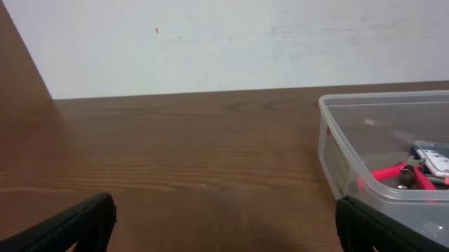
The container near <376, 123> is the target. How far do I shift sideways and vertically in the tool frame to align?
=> right: 0.222 meters, down: 0.071 meters
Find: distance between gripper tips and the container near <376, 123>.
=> 0.329 meters
